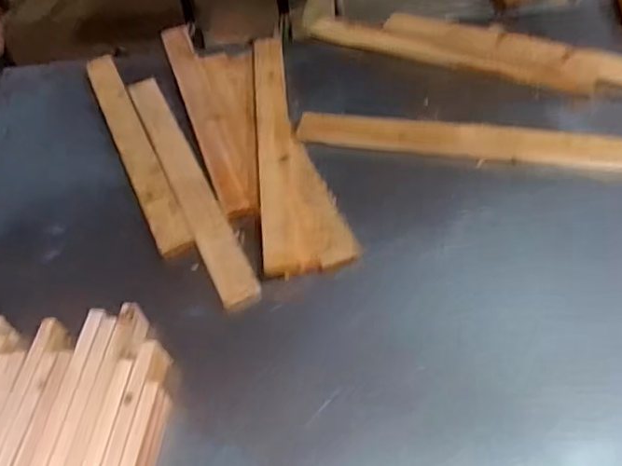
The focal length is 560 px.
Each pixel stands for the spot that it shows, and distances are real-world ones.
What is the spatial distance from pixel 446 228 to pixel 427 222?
0.029m

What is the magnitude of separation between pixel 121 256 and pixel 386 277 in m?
0.366

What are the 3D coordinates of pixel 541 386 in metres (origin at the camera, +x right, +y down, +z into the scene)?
(0.258, 0.172, 0.617)

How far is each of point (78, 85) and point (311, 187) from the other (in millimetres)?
516

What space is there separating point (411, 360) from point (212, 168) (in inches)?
16.42

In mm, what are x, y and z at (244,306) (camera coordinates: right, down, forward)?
(-83, 92, 707)

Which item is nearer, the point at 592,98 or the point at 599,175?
the point at 599,175

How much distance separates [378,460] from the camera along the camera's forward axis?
22.70 inches

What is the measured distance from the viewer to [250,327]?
2.257 ft

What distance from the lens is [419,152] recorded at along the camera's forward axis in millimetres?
856

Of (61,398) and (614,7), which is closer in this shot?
(61,398)

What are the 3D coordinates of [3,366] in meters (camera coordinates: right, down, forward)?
(-0.349, 0.152, 0.647)

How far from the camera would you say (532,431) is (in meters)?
0.588

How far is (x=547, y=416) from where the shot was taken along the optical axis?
596 millimetres

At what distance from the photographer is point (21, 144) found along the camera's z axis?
94.3cm

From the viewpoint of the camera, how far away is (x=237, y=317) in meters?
0.696

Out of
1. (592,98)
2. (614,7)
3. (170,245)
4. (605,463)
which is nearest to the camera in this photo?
(605,463)

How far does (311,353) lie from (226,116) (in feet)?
1.469

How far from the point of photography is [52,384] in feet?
2.060

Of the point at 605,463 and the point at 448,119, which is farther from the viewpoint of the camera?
the point at 448,119

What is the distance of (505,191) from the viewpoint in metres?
0.809

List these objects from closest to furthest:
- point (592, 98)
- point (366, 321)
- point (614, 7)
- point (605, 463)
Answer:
point (605, 463)
point (366, 321)
point (592, 98)
point (614, 7)

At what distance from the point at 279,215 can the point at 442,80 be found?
406 mm
